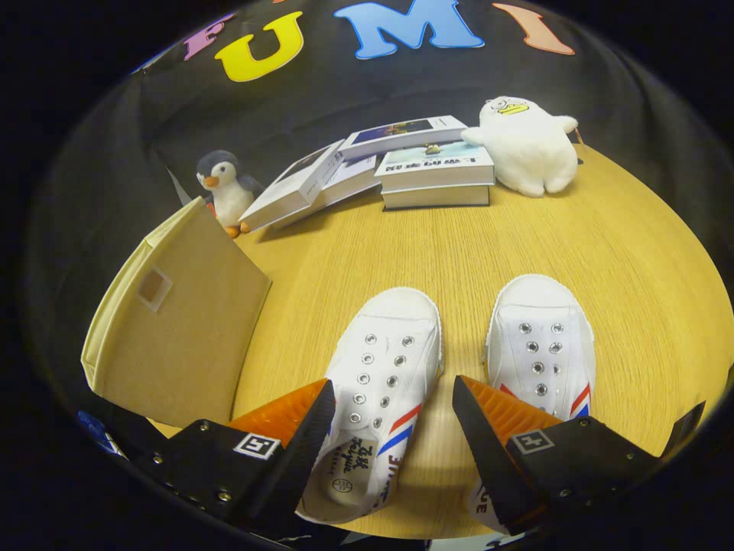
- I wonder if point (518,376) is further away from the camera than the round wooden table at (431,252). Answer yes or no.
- No
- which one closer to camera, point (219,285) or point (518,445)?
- Point (518,445)
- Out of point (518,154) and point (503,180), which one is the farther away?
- Point (503,180)
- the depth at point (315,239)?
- Approx. 39.1 cm
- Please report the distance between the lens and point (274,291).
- Approx. 34.6 cm
